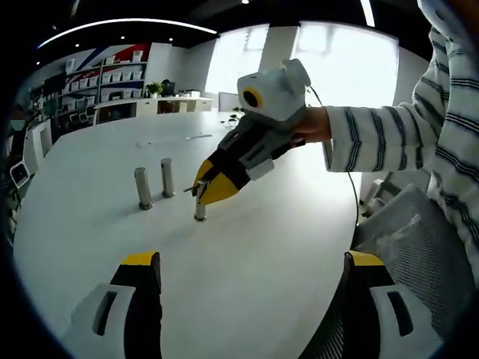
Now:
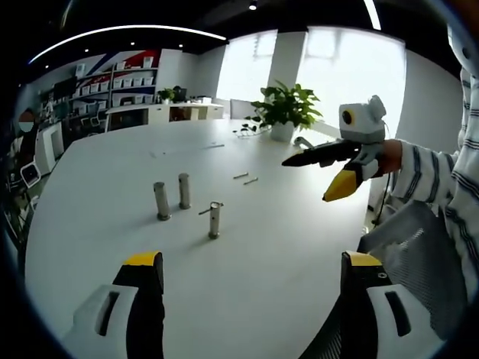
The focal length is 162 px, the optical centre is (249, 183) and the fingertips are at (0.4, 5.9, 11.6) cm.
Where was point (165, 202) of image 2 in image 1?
[147, 189]
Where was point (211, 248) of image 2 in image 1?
[198, 234]
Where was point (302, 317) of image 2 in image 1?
[299, 313]
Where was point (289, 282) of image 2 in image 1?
[283, 273]
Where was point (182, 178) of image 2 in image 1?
[165, 163]
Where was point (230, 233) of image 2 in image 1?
[217, 219]
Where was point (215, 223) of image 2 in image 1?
[202, 206]
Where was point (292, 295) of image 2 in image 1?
[287, 289]
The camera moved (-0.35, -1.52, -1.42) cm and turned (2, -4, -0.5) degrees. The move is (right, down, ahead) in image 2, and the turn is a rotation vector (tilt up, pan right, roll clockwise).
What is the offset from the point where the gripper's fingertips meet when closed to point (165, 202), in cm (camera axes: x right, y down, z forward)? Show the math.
Same point in image 1: (147, 189)
Lens distortion: too large to triangulate
Depth by eye ≈ 24.1 cm
Right of the camera ≈ -13.7 cm
Down from the camera ≈ 3.1 cm
From the fingertips = (right, down, depth) - fingertips = (-13.7, 3.1, 24.1) - (0.4, 5.9, 11.6) = (-14.1, -2.8, 12.5) cm
Would closing now pinch that exact spot? no
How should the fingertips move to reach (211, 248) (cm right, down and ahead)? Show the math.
Same point in image 1: (198, 234)
Lens distortion: small
With the camera's turn undone = (198, 234) rotated by (-2, 4, 0.5) degrees = (209, 239)
Parallax in y = 239 - 248 = -9 px, too small to triangulate
Depth by eye ≈ 22.2 cm
Right of the camera ≈ -5.5 cm
Down from the camera ≈ 9.6 cm
From the fingertips = (right, down, depth) - fingertips = (-5.5, 9.6, 22.2) - (0.4, 5.9, 11.6) = (-5.9, 3.7, 10.6) cm
Would closing now pinch that exact spot? no
